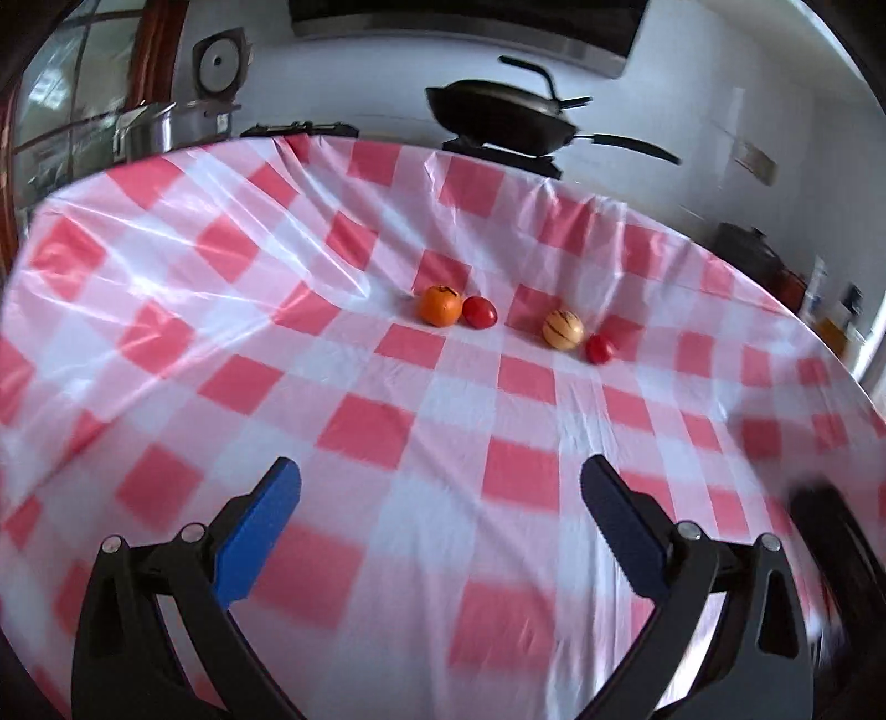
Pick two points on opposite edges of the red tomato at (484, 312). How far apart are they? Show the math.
Real span: about 3.8 cm
Edge pixels: (461, 312), (497, 312)
Span in pixels = 497 - 461 = 36 px
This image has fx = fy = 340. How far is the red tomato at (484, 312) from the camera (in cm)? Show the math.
Distance = focal length * real span / span in pixels = 340 * 3.8 / 36 = 35.9 cm
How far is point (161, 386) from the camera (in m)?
0.210
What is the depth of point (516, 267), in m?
0.359
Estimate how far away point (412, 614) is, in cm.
14.2
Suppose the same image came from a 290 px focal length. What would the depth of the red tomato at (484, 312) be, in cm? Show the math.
Distance = focal length * real span / span in pixels = 290 * 3.8 / 36 = 30.6 cm
